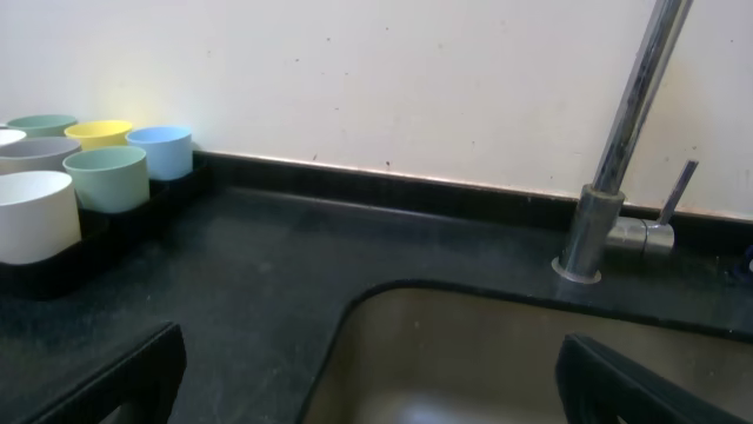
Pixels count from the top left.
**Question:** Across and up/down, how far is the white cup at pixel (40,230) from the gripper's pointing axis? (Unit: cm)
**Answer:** Left by 28.8 cm; down by 9.1 cm

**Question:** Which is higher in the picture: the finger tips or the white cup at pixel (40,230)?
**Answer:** The white cup at pixel (40,230)

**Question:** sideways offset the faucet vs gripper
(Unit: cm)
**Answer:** Right by 20.4 cm

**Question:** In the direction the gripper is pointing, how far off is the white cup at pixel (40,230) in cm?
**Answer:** 20.2 cm

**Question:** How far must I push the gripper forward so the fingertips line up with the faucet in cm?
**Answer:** 23.7 cm

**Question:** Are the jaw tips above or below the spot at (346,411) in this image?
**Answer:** Above

